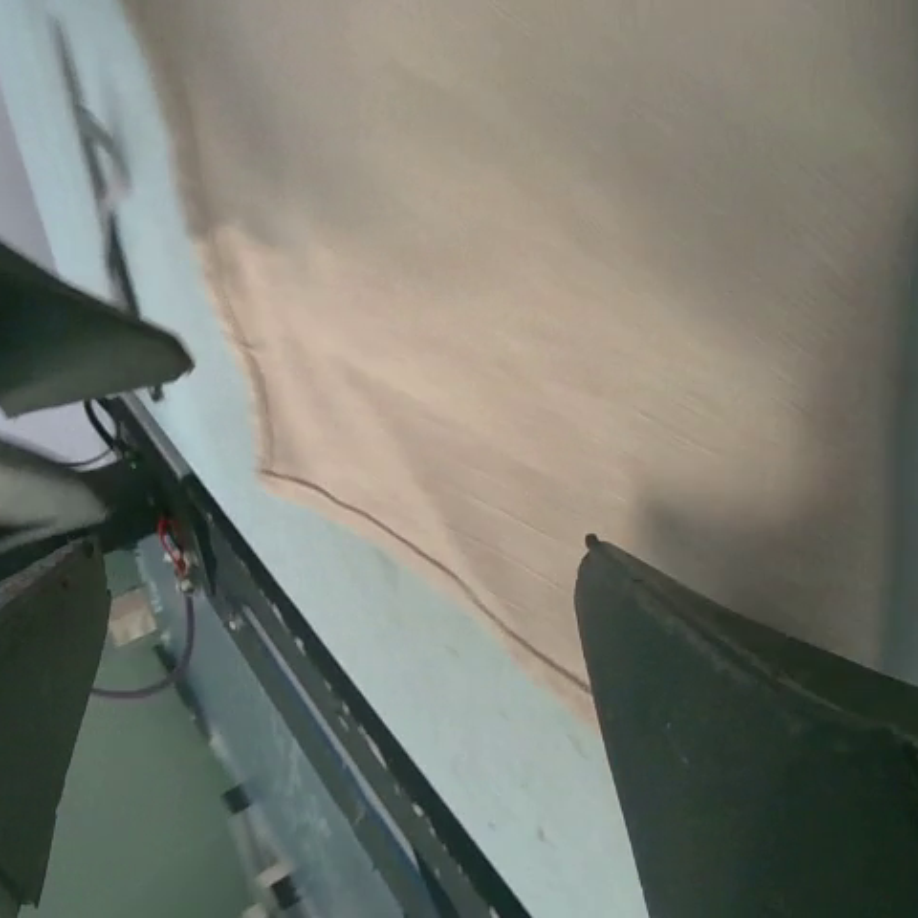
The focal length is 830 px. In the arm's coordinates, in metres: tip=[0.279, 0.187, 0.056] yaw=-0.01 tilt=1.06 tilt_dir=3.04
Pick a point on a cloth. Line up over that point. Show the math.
Cloth: at (584, 287)
Spot straight below the gripper: (569, 449)
Offset right in the picture ≈ -0.005 m
Offset up in the picture ≈ 0.036 m
Picture right, in the arm's axes = (cos(yaw), sin(yaw)) = (cos(-0.01), sin(-0.01)) = (1.000, -0.010)
Picture up, in the arm's axes = (-sin(yaw), cos(yaw)) = (0.010, 1.000)
Move = offset right × picture right + offset up × picture up = -0.005 × (1.000, -0.010) + 0.036 × (0.010, 1.000) = (-0.005, 0.036) m
New position = tip + move = (0.279, 0.187) + (-0.005, 0.036) = (0.274, 0.223) m
Length of the move = √((-0.005)² + 0.036²) = 0.036 m
Lined up before moving (within 0.02 m)? 0.036 ≥ 0.02, so no
